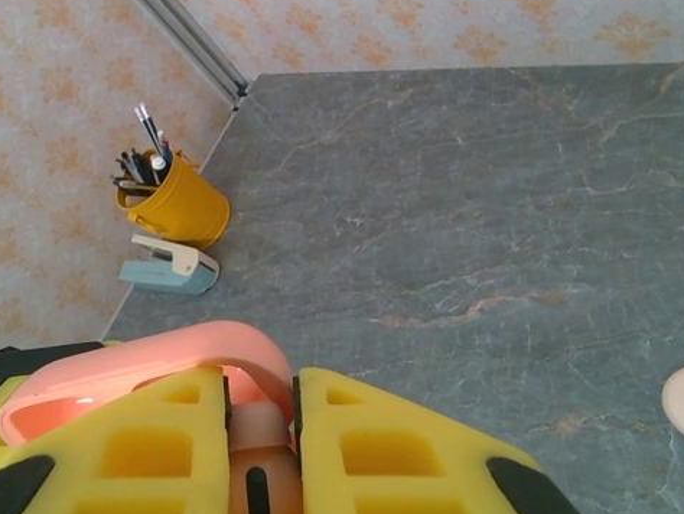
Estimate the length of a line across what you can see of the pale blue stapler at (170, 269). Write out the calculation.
Actual size ≈ 6.0 cm
Edge pixels: (165, 292), (176, 244)
Apparent size = sqrt((176 - 165)^2 + (292 - 244)^2) = 49 px
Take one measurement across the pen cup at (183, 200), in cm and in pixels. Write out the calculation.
Actual size ≈ 9.0 cm
Edge pixels: (150, 230), (206, 181)
Apparent size = sqrt((206 - 150)^2 + (230 - 181)^2) = 74 px
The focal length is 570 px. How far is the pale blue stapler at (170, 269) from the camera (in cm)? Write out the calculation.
Distance = focal length * actual size / apparent size = 570 * 6.0 / 49 = 69.8 cm
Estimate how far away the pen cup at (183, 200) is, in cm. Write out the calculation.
Distance = focal length * actual size / apparent size = 570 * 9.0 / 74 = 69.3 cm
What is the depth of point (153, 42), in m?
0.838
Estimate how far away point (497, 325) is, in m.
0.468
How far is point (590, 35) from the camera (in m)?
0.532
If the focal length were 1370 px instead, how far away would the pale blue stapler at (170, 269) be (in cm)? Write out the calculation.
Distance = focal length * actual size / apparent size = 1370 * 6.0 / 49 = 167.8 cm
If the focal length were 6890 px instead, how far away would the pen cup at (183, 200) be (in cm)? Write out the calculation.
Distance = focal length * actual size / apparent size = 6890 * 9.0 / 74 = 838.0 cm
